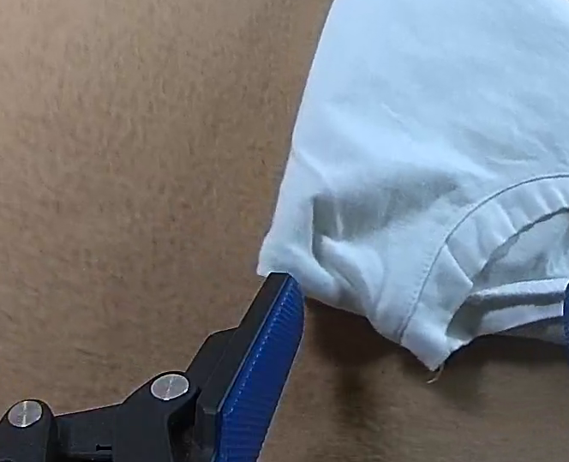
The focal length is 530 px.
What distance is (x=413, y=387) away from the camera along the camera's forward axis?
0.153 metres

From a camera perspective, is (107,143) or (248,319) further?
(107,143)

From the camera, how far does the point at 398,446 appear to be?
145mm

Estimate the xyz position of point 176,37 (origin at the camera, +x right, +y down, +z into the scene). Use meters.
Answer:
(-0.038, -0.060, 0.162)

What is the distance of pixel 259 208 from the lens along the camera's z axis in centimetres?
15.5

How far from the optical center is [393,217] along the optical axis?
0.161 metres

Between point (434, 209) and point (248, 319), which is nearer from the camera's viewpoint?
point (248, 319)

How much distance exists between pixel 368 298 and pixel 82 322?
0.079 m

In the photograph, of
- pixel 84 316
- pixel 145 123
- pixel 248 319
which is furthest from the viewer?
pixel 145 123

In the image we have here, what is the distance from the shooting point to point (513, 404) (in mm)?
163

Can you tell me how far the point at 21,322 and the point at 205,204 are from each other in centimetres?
6.2

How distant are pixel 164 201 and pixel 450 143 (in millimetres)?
98

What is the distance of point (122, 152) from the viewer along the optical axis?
14.5cm

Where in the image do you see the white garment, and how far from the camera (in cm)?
(496,125), 18.3 cm

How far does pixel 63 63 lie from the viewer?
0.474 feet

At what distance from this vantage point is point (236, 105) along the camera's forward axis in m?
0.163

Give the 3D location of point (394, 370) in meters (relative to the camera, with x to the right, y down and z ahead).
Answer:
(0.031, 0.043, 0.153)
